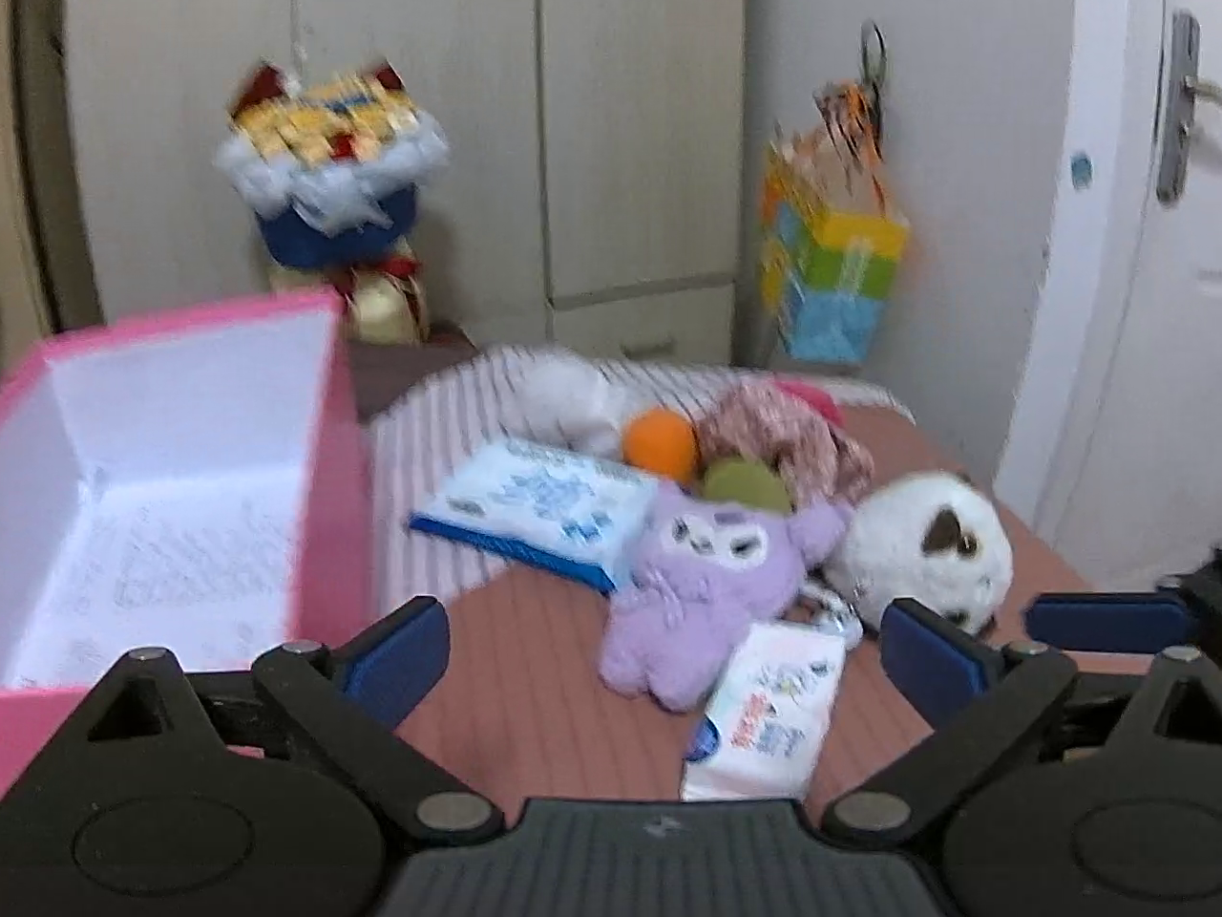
Would tapping the pink box near x=164, y=480 from the right move it closer to the middle of the image?
no
Could the gripper sweep through the whole left half of the photo and hit the part of the pink box near x=164, y=480?
yes
